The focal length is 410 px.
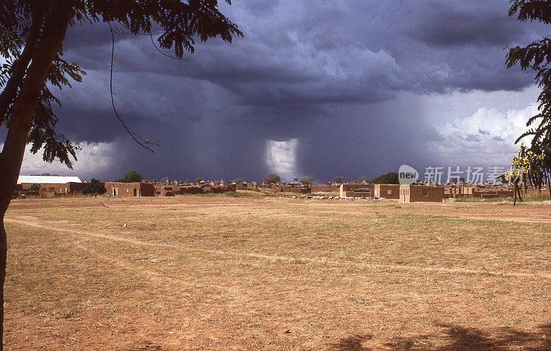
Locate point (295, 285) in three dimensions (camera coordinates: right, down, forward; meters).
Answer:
(0.42, 2.33, 8.68)

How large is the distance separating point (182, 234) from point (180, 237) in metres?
0.75

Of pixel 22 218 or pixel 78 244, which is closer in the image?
pixel 78 244

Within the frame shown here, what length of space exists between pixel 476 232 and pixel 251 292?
1023 cm

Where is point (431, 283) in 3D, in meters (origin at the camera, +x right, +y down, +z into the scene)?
(3.30, 2.29, 8.70)

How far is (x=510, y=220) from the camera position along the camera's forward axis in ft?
61.6

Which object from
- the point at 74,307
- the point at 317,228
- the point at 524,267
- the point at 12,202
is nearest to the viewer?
the point at 74,307

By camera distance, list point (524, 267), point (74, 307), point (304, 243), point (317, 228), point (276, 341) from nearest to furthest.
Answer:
1. point (276, 341)
2. point (74, 307)
3. point (524, 267)
4. point (304, 243)
5. point (317, 228)

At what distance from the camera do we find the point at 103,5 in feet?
13.0

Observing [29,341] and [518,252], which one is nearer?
[29,341]

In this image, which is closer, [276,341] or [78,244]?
[276,341]

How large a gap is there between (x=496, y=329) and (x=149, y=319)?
5349mm

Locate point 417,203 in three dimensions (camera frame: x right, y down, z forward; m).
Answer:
(12.66, 2.53, 36.72)

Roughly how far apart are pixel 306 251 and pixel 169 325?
6.61 metres

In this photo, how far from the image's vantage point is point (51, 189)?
6575 cm

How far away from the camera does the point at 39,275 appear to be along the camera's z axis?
9.87m

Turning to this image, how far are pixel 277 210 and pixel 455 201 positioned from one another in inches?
998

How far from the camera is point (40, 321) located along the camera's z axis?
6652 mm

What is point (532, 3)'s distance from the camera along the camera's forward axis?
4.02 metres

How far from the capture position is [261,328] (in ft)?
20.4

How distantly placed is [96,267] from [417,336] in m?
8.37

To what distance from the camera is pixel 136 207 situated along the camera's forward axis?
106 feet

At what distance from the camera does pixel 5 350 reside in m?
5.42
